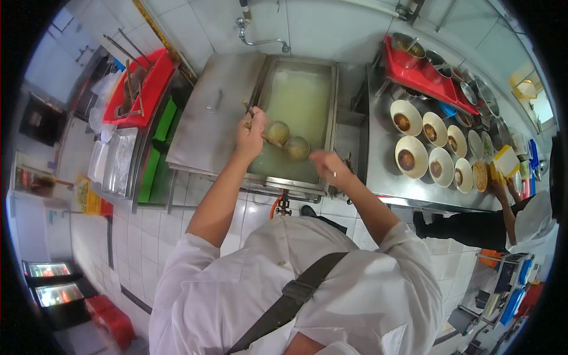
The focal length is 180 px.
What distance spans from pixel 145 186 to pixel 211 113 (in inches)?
27.50

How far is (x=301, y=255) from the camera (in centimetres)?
27.9

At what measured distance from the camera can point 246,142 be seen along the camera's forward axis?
38.2cm

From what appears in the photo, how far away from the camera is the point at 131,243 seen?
1.38 meters

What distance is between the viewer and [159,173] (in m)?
0.95

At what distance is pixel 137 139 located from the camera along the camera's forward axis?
667mm

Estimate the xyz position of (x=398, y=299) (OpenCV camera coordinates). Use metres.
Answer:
(0.136, 0.148, 0.151)

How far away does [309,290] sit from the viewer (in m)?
0.18

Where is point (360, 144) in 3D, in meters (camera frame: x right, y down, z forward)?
(0.329, -0.143, 0.743)

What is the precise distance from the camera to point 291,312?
164 millimetres

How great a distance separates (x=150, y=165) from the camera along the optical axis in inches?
35.21

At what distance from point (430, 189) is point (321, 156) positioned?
0.51 meters

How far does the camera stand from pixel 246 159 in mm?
392

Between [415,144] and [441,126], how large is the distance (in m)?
0.19

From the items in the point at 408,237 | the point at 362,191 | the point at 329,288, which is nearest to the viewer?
the point at 329,288

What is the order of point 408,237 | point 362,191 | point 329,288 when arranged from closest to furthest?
1. point 329,288
2. point 408,237
3. point 362,191

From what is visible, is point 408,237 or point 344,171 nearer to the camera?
point 408,237

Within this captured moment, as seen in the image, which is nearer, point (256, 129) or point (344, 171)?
point (256, 129)

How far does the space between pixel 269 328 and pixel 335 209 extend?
1241 millimetres

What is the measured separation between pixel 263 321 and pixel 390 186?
60.5 centimetres

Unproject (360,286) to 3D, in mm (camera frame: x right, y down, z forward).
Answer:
(84, 124, 167)

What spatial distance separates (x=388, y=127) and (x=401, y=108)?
9.7cm
